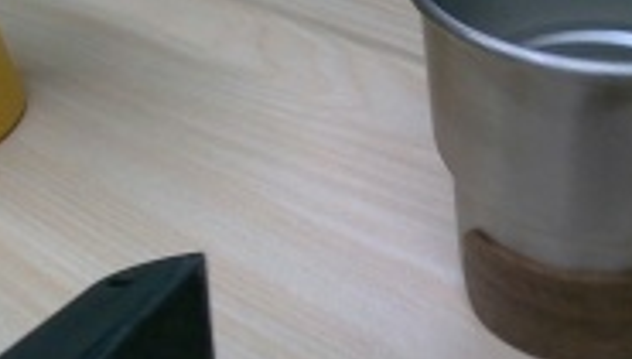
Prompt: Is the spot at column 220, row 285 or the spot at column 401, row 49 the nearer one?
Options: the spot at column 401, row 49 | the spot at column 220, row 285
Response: the spot at column 220, row 285

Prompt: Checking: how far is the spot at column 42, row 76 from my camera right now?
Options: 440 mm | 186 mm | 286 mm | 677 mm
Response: 286 mm

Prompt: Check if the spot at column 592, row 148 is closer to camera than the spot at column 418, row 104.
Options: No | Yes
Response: Yes

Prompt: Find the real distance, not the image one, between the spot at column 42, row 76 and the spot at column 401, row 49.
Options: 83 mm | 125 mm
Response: 125 mm

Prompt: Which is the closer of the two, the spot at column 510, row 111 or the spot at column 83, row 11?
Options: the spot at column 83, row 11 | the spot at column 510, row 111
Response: the spot at column 510, row 111

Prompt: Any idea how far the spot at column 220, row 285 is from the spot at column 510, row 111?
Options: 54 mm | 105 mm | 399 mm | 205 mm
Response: 105 mm

